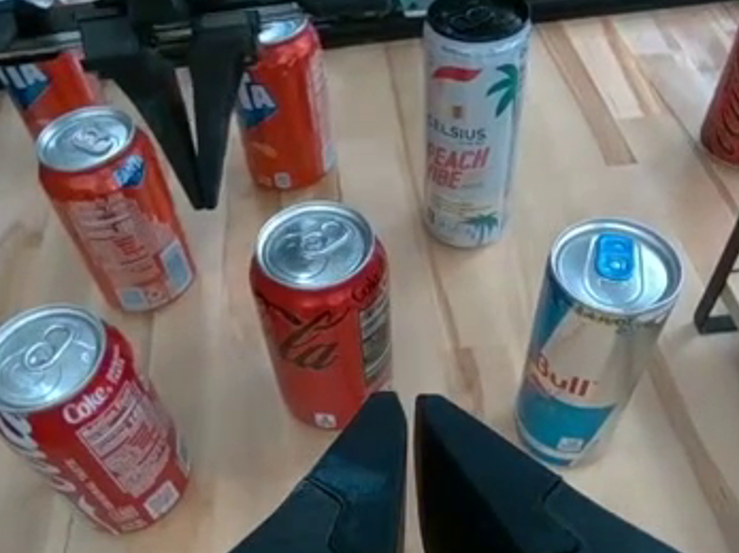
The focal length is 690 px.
[request] Distance from camera: which is greater, pixel [15, 207] or pixel [105, 269]?
[reply] pixel [15, 207]
[request] which is deeper pixel [373, 539] or pixel [322, 262]
[reply] pixel [322, 262]
[request] Please give distance of pixel [105, 269] from pixel [139, 471]. Use centimeters. Digits only.
[reply] 14.8
